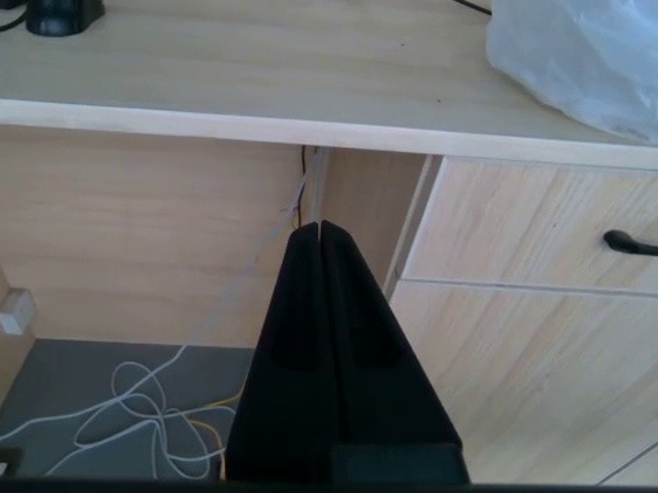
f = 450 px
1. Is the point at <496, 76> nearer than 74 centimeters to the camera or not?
yes
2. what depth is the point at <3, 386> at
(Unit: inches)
around 38.2 inches
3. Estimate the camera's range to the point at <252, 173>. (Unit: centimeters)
around 85.6 centimeters
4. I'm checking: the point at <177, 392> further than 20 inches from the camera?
yes
